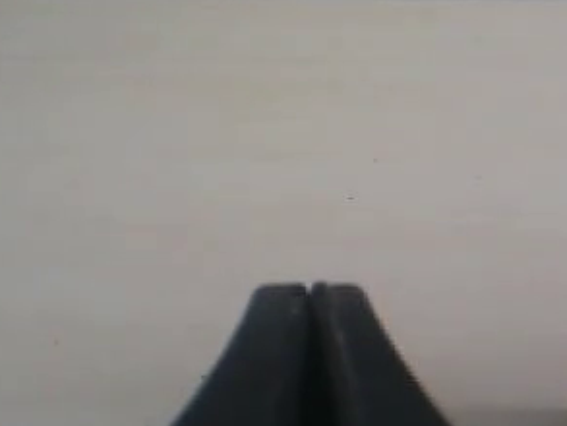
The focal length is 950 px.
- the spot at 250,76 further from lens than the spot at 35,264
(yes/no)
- yes
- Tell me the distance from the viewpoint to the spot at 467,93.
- 55.3 cm
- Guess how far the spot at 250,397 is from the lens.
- 9.0 cm
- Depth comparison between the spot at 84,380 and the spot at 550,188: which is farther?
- the spot at 550,188
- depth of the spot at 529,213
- 46.0 cm
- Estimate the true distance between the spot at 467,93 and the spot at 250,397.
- 48.4 cm
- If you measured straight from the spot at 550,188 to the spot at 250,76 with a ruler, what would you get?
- 19.8 cm
